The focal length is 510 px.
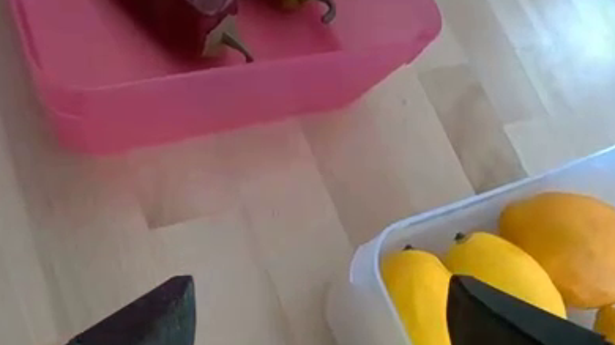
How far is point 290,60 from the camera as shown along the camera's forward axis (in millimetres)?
215

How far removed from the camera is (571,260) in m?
0.26

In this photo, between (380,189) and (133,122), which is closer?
(133,122)

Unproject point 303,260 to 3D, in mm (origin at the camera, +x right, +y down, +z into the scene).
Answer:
(-2, 44, 254)

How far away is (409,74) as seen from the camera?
13.10 inches

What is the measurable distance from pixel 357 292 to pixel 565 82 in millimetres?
274

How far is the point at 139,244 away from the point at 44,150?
2.40 inches

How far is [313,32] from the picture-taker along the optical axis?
1.029 feet

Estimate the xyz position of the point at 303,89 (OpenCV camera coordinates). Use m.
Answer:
(-0.002, -0.039, 0.249)

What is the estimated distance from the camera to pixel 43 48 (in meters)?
0.25

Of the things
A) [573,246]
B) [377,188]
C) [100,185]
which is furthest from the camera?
[377,188]

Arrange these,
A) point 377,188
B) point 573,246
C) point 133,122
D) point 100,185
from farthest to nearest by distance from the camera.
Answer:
1. point 377,188
2. point 573,246
3. point 100,185
4. point 133,122

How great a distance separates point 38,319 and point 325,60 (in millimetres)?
161

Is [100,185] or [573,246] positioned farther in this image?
[573,246]

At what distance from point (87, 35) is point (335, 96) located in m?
0.13

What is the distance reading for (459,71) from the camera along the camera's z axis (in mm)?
351

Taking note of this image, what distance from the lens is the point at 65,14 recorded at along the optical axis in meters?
0.26

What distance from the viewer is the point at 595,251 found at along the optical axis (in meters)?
0.26

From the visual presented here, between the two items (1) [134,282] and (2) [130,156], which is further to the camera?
(2) [130,156]

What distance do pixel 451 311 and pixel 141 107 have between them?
0.481ft

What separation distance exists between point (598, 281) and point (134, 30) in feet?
0.88

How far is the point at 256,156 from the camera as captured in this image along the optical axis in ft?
0.88

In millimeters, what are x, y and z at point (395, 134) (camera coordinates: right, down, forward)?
(51, -22, 309)
